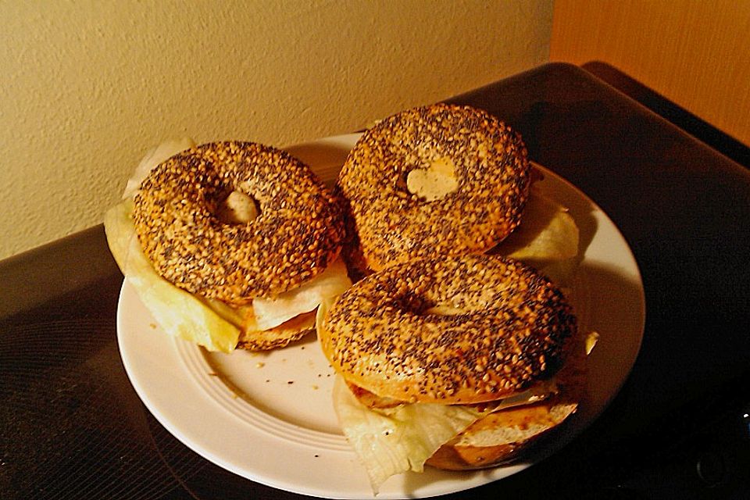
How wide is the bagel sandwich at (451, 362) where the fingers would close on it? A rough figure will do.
about 0.11 metres
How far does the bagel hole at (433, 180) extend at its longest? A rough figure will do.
about 0.03 metres
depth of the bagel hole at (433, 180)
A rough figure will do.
about 0.55 metres
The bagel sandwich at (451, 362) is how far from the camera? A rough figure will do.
about 0.44 metres
